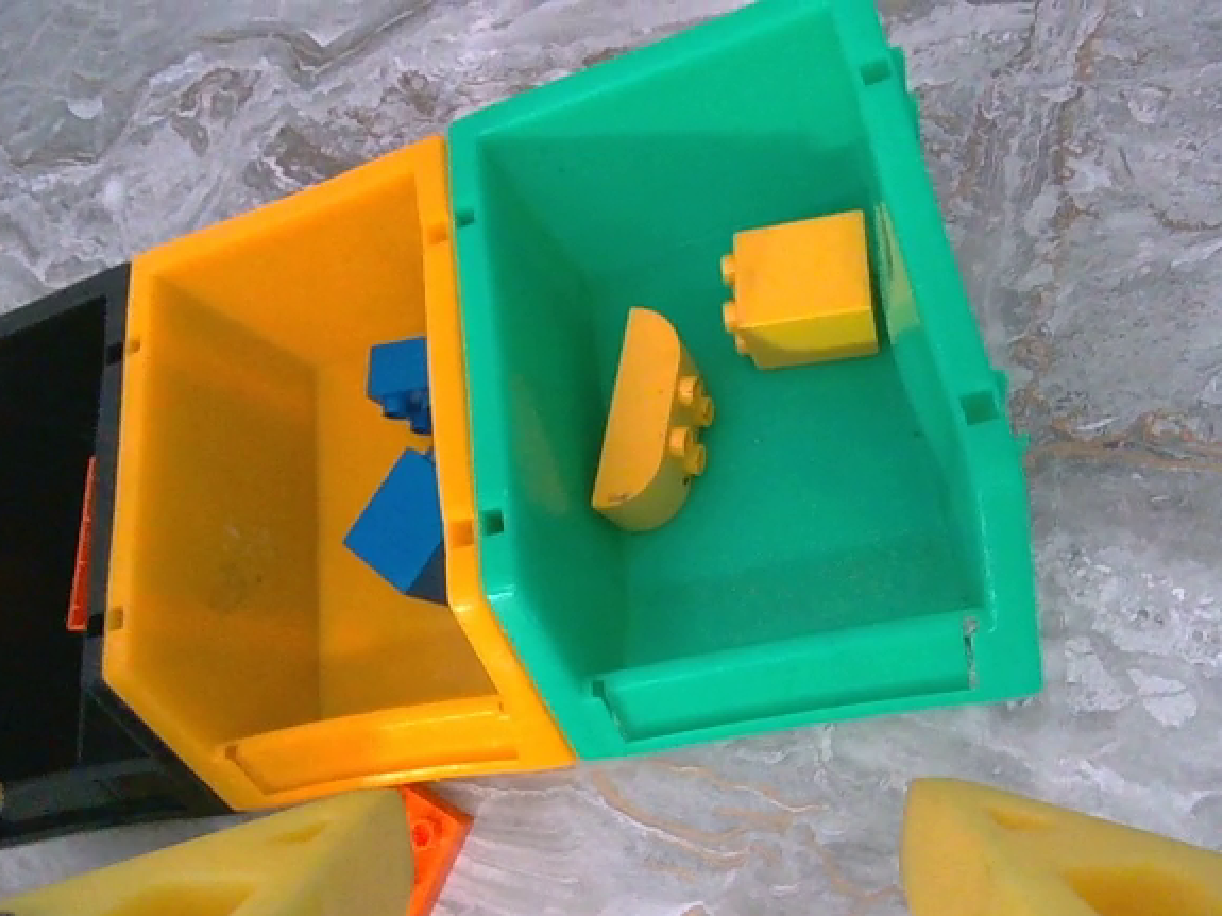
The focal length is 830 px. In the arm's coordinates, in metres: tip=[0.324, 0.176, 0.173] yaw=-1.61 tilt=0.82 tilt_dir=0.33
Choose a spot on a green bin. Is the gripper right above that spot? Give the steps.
Green bin: at (815, 679)
Going straight down, the gripper lands at: (856, 790)
Gap right in the image ≈ -0.002 m
Gap up in the image ≈ 0.027 m
Image right, in the arm's axes = (cos(yaw), sin(yaw)) = (cos(-1.61), sin(-1.61)) = (-0.039, -0.999)
Image up, in the arm's axes = (-sin(yaw), cos(yaw)) = (0.999, -0.039)
Move = gap right * image right + gap up * image up = -0.002 * (-0.039, -0.999) + 0.027 * (0.999, -0.039) = (0.027, 0.001) m
New position = tip + move = (0.324, 0.176) + (0.027, 0.001) = (0.351, 0.177) m
Length of the move = sqrt(0.027^2 + 0.001^2) = 0.027 m
Lined up (within 0.02 m)? 0.027 >= 0.02, so no
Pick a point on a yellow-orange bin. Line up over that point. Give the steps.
Yellow-orange bin: at (262, 426)
Going straight down, the gripper lands at: (856, 790)
Gap right in the image ≈ -0.193 m
Gap up in the image ≈ 0.127 m
Image right, in the arm's axes = (cos(yaw), sin(yaw)) = (cos(-1.61), sin(-1.61)) = (-0.039, -0.999)
Image up, in the arm's axes = (-sin(yaw), cos(yaw)) = (0.999, -0.039)
Move = gap right * image right + gap up * image up = -0.193 * (-0.039, -0.999) + 0.127 * (0.999, -0.039) = (0.134, 0.188) m
New position = tip + move = (0.324, 0.176) + (0.134, 0.188) = (0.458, 0.364) m
Length of the move = sqrt(0.134^2 + 0.188^2) = 0.231 m
Lined up before moving (within 0.02 m)? 0.231 >= 0.02, so no
